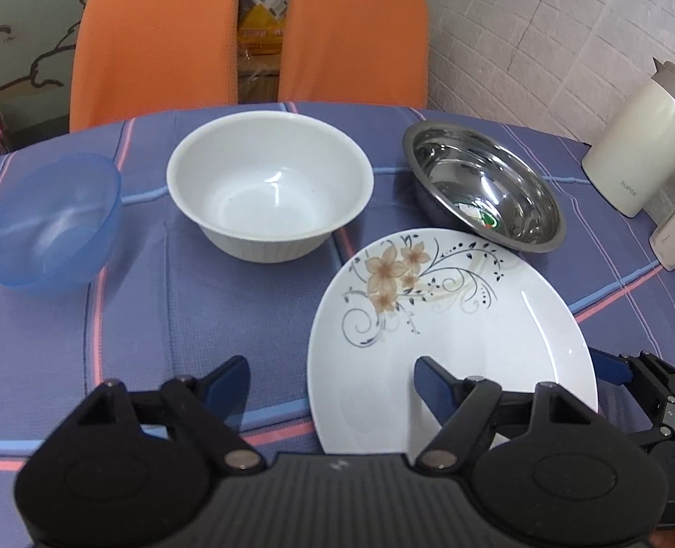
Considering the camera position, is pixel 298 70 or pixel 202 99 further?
pixel 298 70

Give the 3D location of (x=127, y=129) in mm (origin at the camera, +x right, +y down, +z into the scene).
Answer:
(-195, -135, 245)

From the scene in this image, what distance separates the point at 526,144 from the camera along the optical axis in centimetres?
39.3

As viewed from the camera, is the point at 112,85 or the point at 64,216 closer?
the point at 64,216

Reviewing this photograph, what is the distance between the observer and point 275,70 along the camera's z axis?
83.7 cm

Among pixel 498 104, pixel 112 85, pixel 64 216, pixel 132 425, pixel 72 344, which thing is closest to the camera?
pixel 132 425

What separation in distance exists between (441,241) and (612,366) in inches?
6.12

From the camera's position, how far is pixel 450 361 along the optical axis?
0.183 m

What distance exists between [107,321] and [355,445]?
146mm

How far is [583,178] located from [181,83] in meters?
0.749

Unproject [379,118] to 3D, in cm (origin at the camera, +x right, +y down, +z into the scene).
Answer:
(4.3, -16.4, 32.5)

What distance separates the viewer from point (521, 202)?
0.255m

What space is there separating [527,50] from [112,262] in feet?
2.863

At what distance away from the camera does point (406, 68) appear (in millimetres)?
715

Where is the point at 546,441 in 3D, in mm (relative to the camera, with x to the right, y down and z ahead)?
(48, 38, 58)

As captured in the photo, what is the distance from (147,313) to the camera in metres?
0.162

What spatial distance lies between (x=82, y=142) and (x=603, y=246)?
1.857 feet

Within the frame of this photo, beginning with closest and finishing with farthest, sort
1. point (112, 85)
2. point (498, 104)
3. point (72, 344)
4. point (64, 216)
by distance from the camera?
1. point (72, 344)
2. point (64, 216)
3. point (112, 85)
4. point (498, 104)

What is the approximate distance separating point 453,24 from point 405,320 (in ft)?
3.274

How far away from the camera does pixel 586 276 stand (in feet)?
0.860

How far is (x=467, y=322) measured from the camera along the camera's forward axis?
0.651ft

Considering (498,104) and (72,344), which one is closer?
(72,344)

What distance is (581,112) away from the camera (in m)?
0.493
